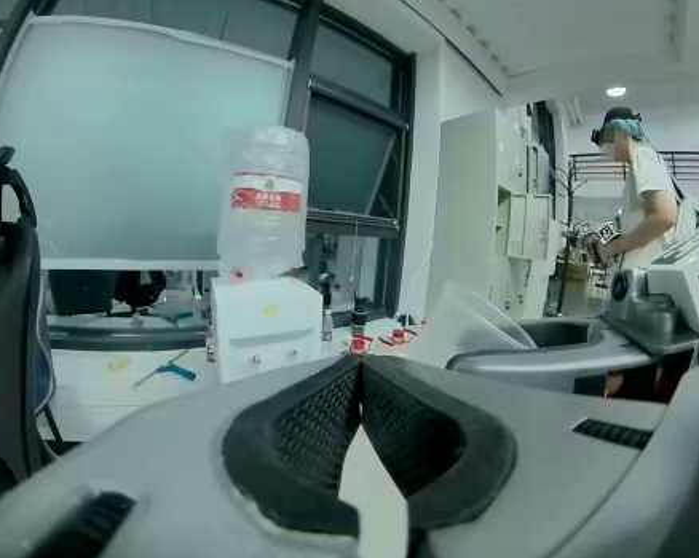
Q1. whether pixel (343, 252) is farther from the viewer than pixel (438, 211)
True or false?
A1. True

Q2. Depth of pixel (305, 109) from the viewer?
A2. 1.14 m

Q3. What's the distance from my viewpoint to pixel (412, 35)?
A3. 1.23 m

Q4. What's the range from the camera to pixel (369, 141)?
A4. 1.58 m

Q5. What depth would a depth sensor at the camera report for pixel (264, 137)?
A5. 0.56 m

